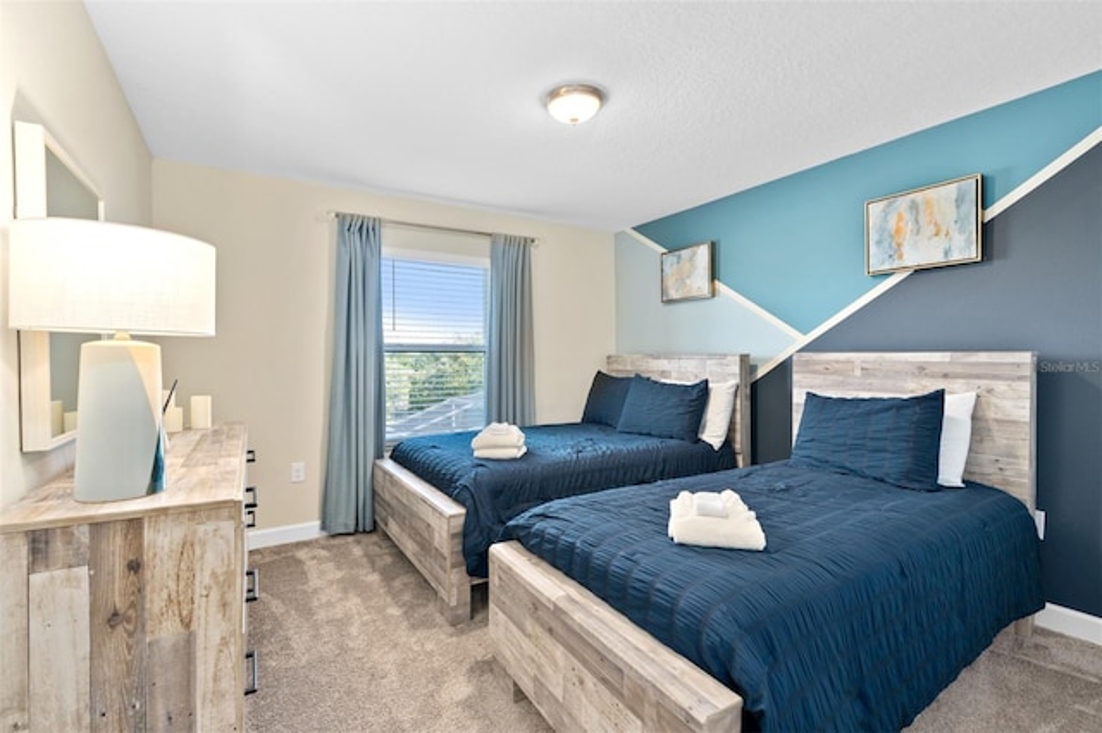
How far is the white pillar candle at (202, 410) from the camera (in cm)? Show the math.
Edge pixels: (201, 395), (201, 429)
Physical size ~ 16.9 cm
Apparent size = 429 - 395 = 34 px
Focal length ~ 520 px
Depth = focal length * physical size / apparent size = 520 * 16.9 / 34 = 258.5 cm
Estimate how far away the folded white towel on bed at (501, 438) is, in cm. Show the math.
Edge pixels: (470, 442), (524, 439)
Physical size ~ 28.9 cm
Apparent size = sqrt((524 - 470)**2 + (442 - 439)**2) = 54 px
Depth = focal length * physical size / apparent size = 520 * 28.9 / 54 = 278.3 cm
